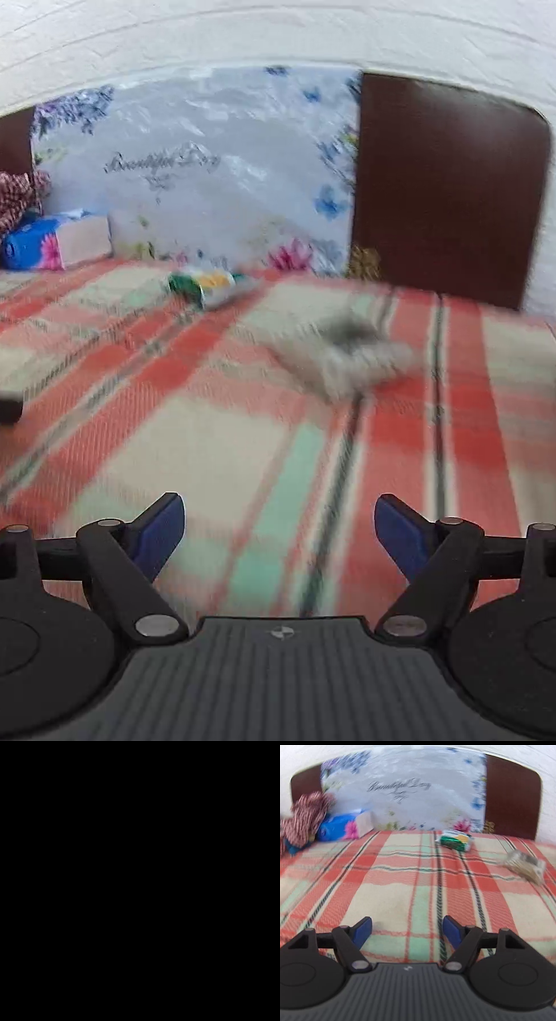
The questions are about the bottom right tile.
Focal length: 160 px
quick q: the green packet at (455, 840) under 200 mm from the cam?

nope

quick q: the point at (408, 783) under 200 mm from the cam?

nope

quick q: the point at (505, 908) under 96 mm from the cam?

nope

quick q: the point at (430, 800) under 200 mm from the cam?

nope

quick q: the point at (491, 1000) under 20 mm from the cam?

nope

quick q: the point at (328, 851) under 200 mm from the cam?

nope

